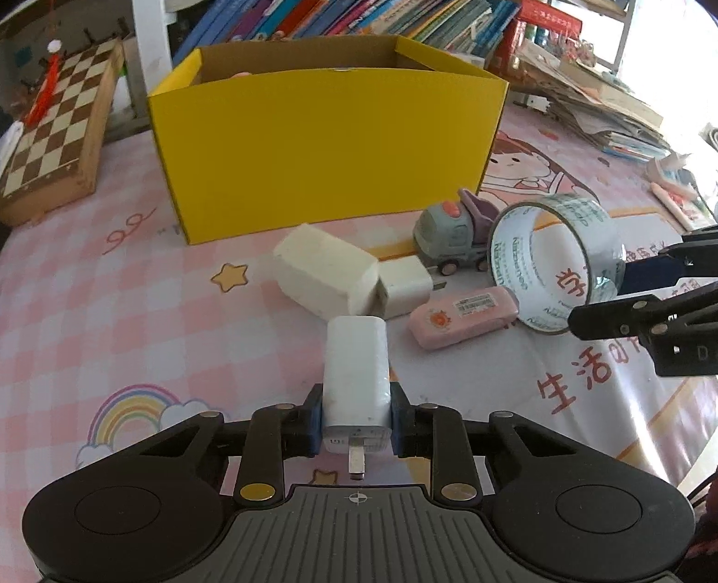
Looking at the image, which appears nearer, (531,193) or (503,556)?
(503,556)

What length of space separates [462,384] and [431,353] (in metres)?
0.025

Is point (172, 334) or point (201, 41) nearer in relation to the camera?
point (172, 334)

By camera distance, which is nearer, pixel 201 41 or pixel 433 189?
pixel 433 189

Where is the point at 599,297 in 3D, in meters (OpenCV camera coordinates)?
(0.131, 0.002, 0.153)

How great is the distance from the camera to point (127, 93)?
387 mm

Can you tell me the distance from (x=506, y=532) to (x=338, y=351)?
9.6cm

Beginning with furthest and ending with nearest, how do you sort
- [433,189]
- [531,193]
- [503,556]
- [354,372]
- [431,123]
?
[531,193] → [433,189] → [431,123] → [354,372] → [503,556]

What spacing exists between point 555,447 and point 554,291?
0.189 meters

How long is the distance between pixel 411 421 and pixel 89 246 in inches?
11.70

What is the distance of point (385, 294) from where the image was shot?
18.7cm

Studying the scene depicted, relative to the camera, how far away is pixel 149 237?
241 mm

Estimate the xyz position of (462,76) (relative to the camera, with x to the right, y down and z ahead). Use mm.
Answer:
(68, -144, 188)

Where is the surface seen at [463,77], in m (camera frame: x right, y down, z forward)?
(0.069, -0.143, 0.189)

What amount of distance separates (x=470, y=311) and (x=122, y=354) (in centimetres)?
21.1

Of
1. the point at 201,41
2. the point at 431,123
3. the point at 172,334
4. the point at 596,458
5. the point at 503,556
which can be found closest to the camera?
the point at 503,556

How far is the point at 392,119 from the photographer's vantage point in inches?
8.00

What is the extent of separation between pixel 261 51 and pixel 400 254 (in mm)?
280

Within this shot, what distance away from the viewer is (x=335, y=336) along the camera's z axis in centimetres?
13.8

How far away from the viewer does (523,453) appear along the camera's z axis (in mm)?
67

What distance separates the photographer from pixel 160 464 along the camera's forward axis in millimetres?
61

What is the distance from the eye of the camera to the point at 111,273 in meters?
0.213

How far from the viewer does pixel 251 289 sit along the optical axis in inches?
8.32
